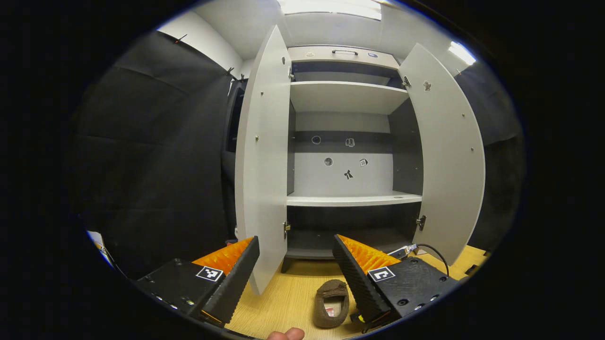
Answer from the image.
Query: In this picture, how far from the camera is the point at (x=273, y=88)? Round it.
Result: roughly 0.32 m
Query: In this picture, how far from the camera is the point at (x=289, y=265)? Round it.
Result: roughly 0.49 m
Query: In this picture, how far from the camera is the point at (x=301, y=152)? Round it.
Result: roughly 0.75 m
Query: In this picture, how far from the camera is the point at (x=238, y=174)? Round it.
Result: roughly 0.20 m
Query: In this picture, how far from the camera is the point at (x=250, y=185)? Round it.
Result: roughly 0.22 m
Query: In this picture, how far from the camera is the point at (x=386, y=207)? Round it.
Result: roughly 0.67 m
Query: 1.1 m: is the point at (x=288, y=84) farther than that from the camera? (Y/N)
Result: N
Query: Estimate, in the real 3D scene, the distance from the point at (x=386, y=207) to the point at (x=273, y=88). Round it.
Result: roughly 0.75 m
